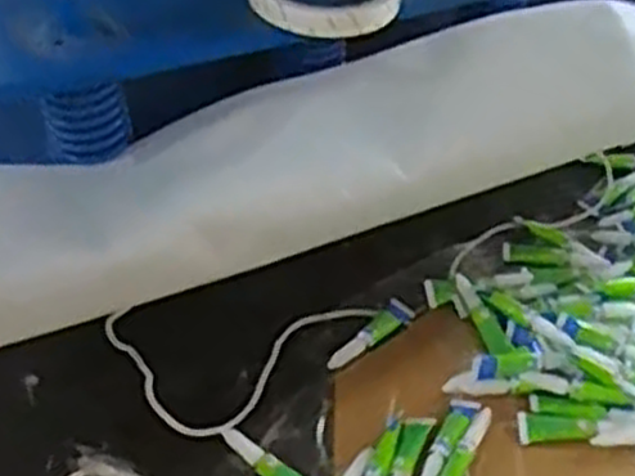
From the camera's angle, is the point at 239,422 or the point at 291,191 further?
the point at 239,422

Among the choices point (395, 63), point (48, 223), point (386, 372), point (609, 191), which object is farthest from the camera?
point (609, 191)

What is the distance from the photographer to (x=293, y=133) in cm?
56.5

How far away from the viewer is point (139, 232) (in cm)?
53.0

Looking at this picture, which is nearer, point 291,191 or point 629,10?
point 291,191

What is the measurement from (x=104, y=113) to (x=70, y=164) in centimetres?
3.4

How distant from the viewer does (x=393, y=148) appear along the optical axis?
58.7 centimetres

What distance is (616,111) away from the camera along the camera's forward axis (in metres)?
0.662

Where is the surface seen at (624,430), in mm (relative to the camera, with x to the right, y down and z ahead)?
(198, 124, 623)

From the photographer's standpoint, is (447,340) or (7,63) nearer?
(7,63)

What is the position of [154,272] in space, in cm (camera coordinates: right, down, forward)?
(-8.7, 1.8, 53.1)

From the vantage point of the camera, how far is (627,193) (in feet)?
2.655

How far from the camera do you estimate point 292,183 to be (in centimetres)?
55.7

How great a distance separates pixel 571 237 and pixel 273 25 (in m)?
0.335

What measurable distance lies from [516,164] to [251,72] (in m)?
0.192

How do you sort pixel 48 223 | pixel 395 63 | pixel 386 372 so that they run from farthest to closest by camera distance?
pixel 386 372 > pixel 395 63 > pixel 48 223

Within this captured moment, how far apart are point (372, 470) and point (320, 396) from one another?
0.227 ft

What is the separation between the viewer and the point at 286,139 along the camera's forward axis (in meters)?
0.563

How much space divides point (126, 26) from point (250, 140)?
0.092 metres

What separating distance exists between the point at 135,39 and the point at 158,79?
26 mm

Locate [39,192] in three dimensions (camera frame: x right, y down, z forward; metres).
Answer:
(-0.149, -0.024, 0.534)

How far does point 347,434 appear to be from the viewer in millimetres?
620

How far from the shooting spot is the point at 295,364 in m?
0.669
